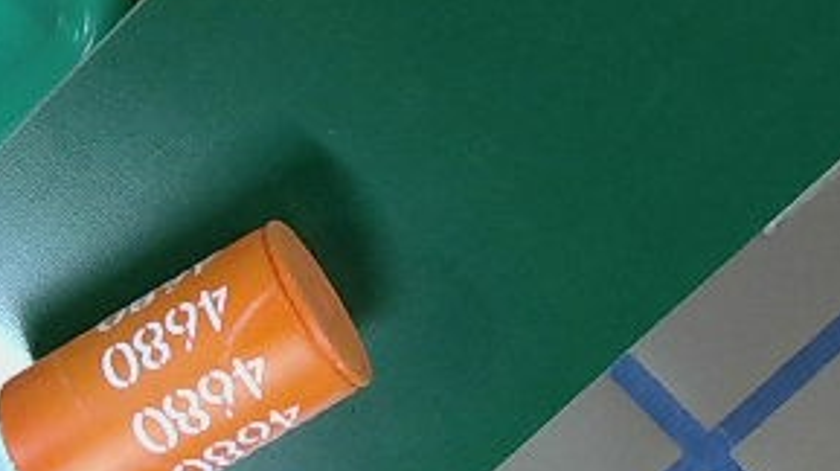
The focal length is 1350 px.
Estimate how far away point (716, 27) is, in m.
0.333
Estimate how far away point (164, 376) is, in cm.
32.4
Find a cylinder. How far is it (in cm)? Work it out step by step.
Location: (239, 347)
Edges: (131, 302), (225, 466)
Span in pixels = √((225 − 131)² + (466 − 302)²) = 189 px
True span ≈ 4.7 cm
Depth = focal length × true span / span in pixels = 1350 × 4.7 / 189 = 33.6 cm
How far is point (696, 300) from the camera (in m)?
0.429
